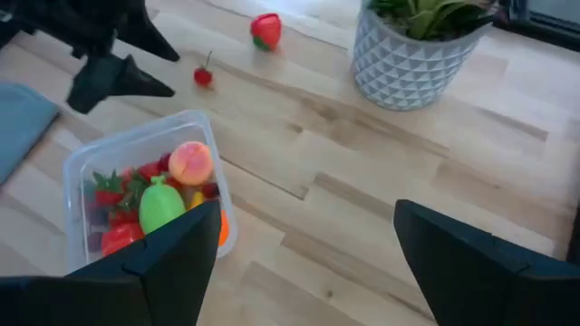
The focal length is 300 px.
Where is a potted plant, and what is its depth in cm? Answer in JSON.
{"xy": [418, 34], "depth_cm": 29.2}
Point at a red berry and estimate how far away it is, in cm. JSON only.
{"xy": [202, 75], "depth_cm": 41.9}
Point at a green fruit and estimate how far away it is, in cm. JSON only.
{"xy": [161, 206], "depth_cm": 30.7}
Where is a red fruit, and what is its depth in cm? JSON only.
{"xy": [125, 234], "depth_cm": 30.8}
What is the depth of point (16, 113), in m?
0.43
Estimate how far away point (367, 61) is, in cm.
34.9
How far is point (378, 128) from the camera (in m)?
0.39
